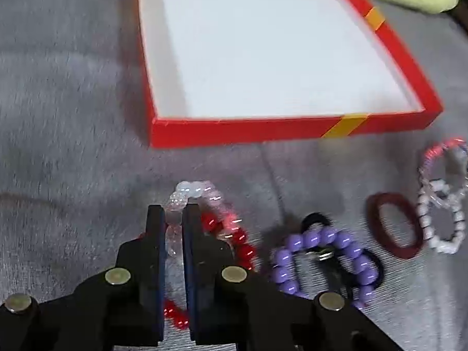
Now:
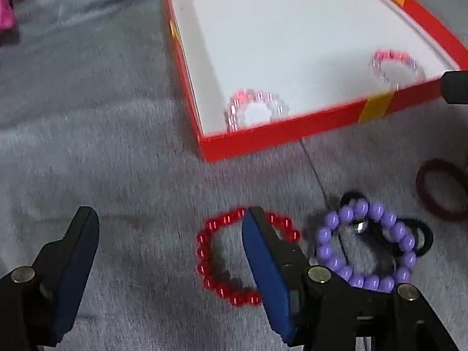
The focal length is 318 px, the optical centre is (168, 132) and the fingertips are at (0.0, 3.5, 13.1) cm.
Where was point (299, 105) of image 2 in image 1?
[263, 106]
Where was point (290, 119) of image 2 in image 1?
[255, 120]
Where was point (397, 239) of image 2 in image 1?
[357, 271]
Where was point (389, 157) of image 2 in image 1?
[348, 181]
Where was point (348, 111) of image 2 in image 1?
[314, 125]
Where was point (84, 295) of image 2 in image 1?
out of view
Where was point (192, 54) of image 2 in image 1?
[149, 18]
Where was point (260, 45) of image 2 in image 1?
[227, 29]
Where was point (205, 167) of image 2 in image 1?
[149, 155]
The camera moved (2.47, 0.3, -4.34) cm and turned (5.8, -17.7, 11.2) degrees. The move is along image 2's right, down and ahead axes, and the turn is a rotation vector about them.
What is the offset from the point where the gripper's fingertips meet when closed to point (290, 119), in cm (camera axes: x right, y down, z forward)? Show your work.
Match in image 1: (255, 120)
Lens distortion: small
Without the rotation = (255, 120) rotated by (-5.8, 17.7, -11.2) degrees = (372, 123)
Shift in x = 372 - 290 = 82 px
Pixels from centre = 372 - 168 = 204 px
Depth = (focal length * move right - pixels from centre * move ahead) / shift = (318 * 2.47 - 204 * (-4.34)) / 82 = (785.46 - (-885.36)) / 82 = 1670.82 / 82 = 20.4 cm
Right of the camera: about 8.3 cm
Down from the camera: about -0.8 cm
From the fingertips = (right, down, depth) - fingertips = (8.3, -0.8, 20.4) - (0.0, 3.5, 13.1) = (8.3, -4.3, 7.3) cm
Would closing now pinch that exact spot? no
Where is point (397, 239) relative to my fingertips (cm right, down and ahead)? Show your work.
Match in image 1: (357, 271)
Lens distortion: large, but it has little effect on this depth
Without the rotation = (357, 271) rotated by (-5.8, 17.7, -11.2) degrees = (586, 297)
Shift in x = 586 - 397 = 189 px
Pixels from centre = 586 - 168 = 418 px
Depth = (focal length * move right - pixels from centre * move ahead) / shift = (318 * 2.47 - 418 * (-4.34)) / 189 = (785.46 - (-1814.12)) / 189 = 2599.58 / 189 = 13.8 cm
Right of the camera: about 13.0 cm
Down from the camera: about 6.1 cm
From the fingertips = (right, down, depth) - fingertips = (13.0, 6.1, 13.8) - (0.0, 3.5, 13.1) = (13.0, 2.6, 0.7) cm
Would closing now pinch that exact spot? no
